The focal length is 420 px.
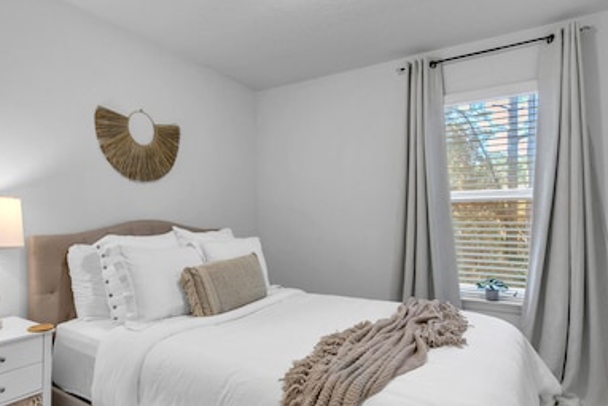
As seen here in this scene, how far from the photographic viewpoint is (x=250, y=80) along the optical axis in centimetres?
387

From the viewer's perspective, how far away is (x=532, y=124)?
3.18 metres

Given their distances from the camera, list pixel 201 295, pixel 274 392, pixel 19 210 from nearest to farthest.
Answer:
pixel 274 392, pixel 19 210, pixel 201 295

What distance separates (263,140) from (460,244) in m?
1.96

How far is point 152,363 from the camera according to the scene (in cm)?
162

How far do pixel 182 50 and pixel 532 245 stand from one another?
2.79m

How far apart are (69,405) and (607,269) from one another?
315cm

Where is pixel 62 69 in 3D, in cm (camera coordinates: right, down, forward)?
(-143, -79, 230)

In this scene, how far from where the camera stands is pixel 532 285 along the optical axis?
299 centimetres

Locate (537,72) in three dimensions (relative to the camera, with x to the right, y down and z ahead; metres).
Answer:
(1.50, -0.86, 3.11)

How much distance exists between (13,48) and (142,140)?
97cm

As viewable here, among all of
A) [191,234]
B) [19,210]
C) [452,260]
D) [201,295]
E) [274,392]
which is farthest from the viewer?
[452,260]

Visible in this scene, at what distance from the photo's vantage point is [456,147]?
3.39m

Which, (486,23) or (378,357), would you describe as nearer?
(378,357)

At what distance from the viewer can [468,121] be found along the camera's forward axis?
11.0 ft

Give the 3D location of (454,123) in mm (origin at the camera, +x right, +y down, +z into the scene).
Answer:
(1080, -589, 3390)

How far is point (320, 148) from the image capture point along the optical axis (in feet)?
12.6

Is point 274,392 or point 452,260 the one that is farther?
point 452,260

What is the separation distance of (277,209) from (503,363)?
260cm

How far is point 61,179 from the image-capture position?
2.27 metres

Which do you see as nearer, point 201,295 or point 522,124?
point 201,295

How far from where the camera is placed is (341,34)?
9.93 ft

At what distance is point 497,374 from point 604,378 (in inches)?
68.7
